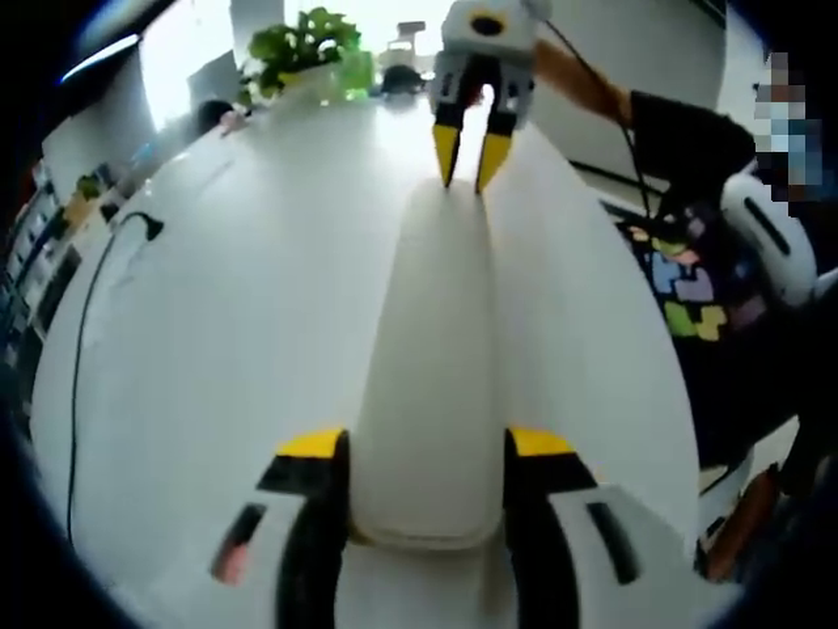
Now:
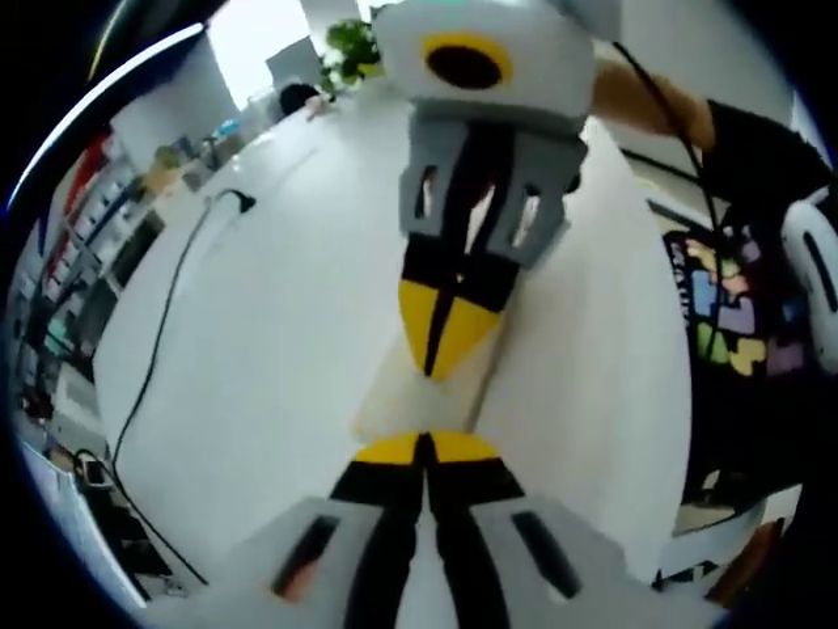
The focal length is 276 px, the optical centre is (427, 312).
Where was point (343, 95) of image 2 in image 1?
[259, 109]
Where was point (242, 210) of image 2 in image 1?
[150, 236]
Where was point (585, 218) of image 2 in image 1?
[532, 211]
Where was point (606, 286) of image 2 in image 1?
[571, 276]
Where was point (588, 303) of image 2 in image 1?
[558, 296]
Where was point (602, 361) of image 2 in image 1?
[588, 355]
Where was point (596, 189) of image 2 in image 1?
[535, 182]
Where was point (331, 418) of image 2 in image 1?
hidden
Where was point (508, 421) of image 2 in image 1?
hidden
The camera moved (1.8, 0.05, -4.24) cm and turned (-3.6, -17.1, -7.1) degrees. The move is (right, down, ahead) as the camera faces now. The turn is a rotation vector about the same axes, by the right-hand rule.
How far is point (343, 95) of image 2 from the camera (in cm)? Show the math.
Same point in image 1: (259, 109)
Lens distortion: too large to triangulate
Depth by eye: about 88.7 cm
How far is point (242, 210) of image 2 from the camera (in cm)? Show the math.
Same point in image 1: (150, 236)
Lens distortion: too large to triangulate
Depth by eye: about 37.1 cm
